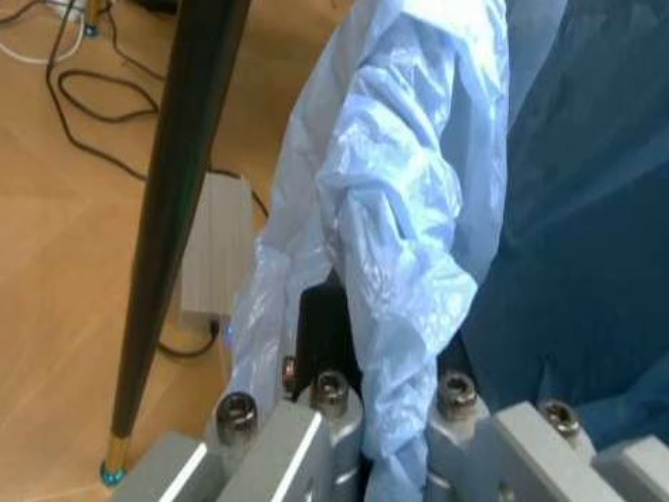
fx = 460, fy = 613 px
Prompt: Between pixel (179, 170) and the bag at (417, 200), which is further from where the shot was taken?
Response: Pixel (179, 170) is further.

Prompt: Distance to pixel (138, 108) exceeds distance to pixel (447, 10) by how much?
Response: About 0.870 m further away.

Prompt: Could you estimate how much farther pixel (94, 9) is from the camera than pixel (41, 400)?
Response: Estimated 0.351 m.

